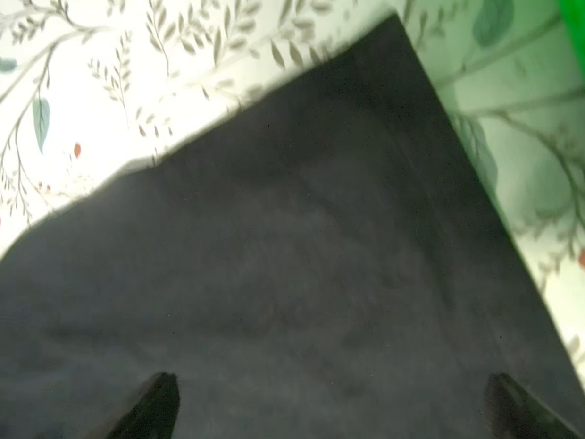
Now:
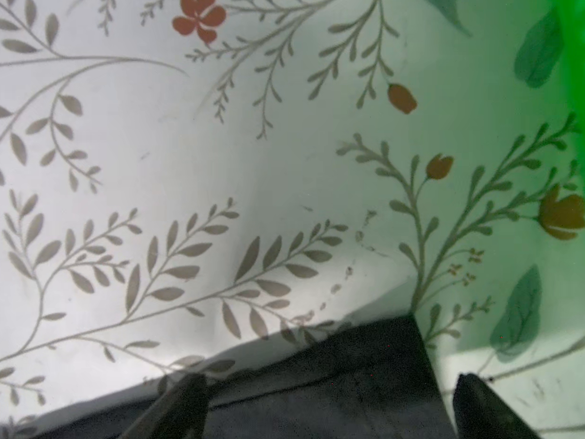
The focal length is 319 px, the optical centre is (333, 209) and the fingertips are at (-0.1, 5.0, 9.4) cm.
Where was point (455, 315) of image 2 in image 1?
[441, 17]
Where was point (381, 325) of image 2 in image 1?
[380, 30]
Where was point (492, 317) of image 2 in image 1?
[472, 13]
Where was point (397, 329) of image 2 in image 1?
[393, 32]
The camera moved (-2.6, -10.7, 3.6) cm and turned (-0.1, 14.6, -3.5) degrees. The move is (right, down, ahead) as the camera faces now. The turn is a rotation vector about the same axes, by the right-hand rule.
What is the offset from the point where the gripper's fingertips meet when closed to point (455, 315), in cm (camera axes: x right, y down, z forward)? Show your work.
In image 1: (441, 17)
Lens distortion: small
With the camera's turn undone = (441, 17) rotated by (0.1, -14.6, 3.5) degrees = (367, 31)
Shift in y = 31 - 315 = -284 px
Pixels from centre = 31 - 209 = -178 px
Depth = (focal length × move down - pixels from centre × move ahead) / shift = (319 × (-10.7) - (-178) × 3.6) / (-284) = (-3413.3 - (-640.8)) / (-284) = -2772.5 / (-284) = 9.8 cm
Right of the camera ≈ 3.8 cm
Down from the camera ≈ 3.0 cm
From the fingertips = (right, down, depth) - fingertips = (3.8, 3.0, 9.8) - (-0.1, 5.0, 9.4) = (3.9, -2.0, 0.4) cm
Is that point where the fingertips would close? maybe
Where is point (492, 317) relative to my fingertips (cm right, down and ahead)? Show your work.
In image 1: (472, 13)
Lens distortion: small
With the camera's turn undone = (472, 13) rotated by (0.1, -14.6, 3.5) degrees = (394, 33)
Shift in y = 33 - 317 = -284 px
Pixels from centre = 33 - 209 = -176 px
Depth = (focal length × move down - pixels from centre × move ahead) / shift = (319 × (-10.7) - (-176) × 3.6) / (-284) = (-3413.3 - (-633.6)) / (-284) = -2779.7 / (-284) = 9.8 cm
Right of the camera ≈ 4.9 cm
Down from the camera ≈ 3.1 cm
From the fingertips = (right, down, depth) - fingertips = (4.9, 3.1, 9.8) - (-0.1, 5.0, 9.4) = (5.0, -1.9, 0.4) cm
Is that point where the fingertips would close? no
